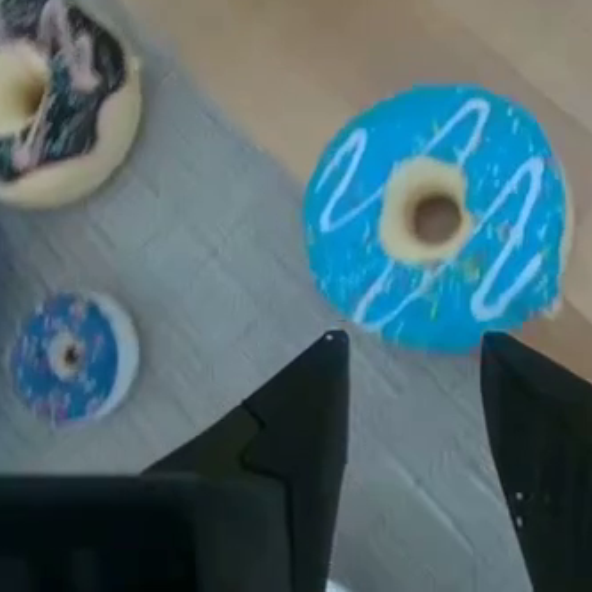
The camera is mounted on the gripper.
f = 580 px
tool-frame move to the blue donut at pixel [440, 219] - right 13 mm, then up 7 mm, then forward 84 mm
